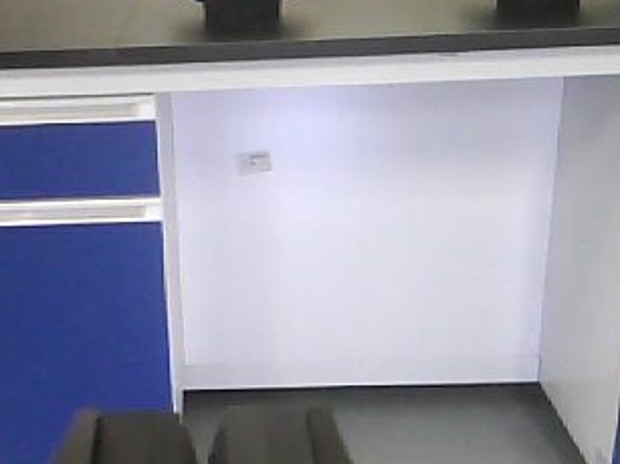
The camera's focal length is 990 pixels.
Could you estimate how far the point at [198, 126] is from the camera (m)? Number only.
1.70

From where this photo was taken, how far away is the point at [25, 158] (m)? Number only.
1.33

Tell me the distance from the camera to the point at [384, 245]. Give it in m. Number only.
1.81

Can you tell how far the point at [386, 212] is from the camera (m)? Number only.
1.79

Please give distance of the point at [312, 329] from the point at [384, 245]. Give it in m. Number only.
0.21

